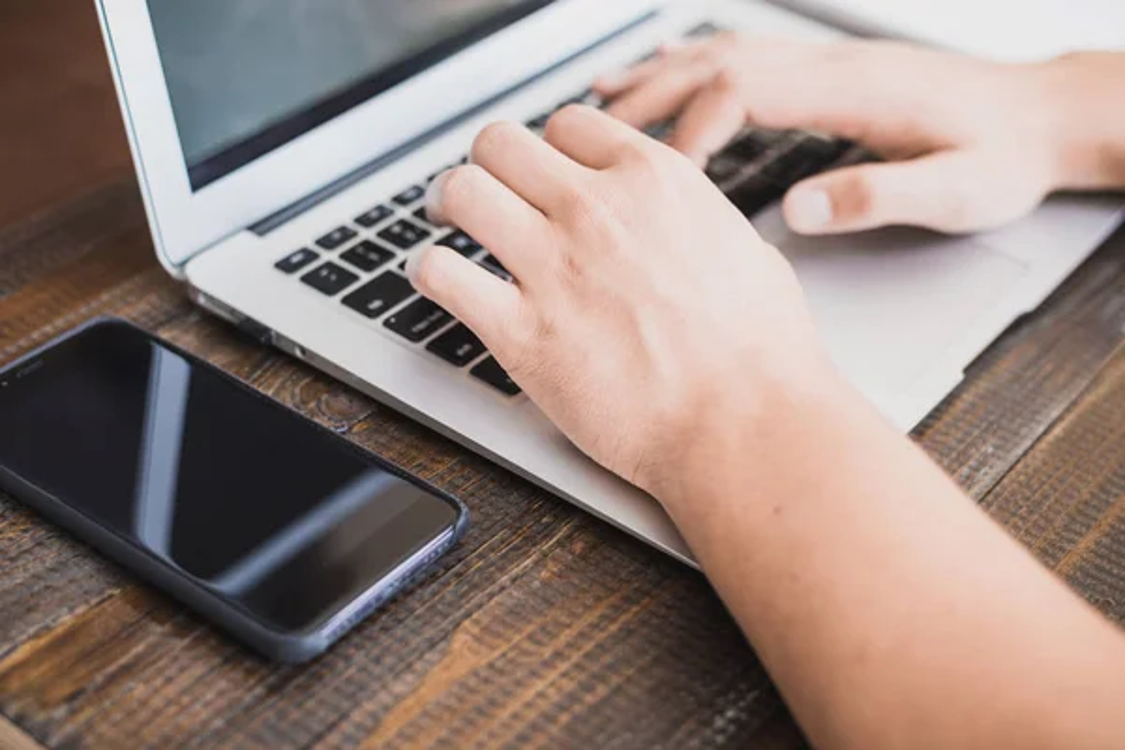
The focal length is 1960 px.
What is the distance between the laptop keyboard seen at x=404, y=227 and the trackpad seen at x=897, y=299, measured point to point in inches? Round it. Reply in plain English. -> Somewhere around 7 in.
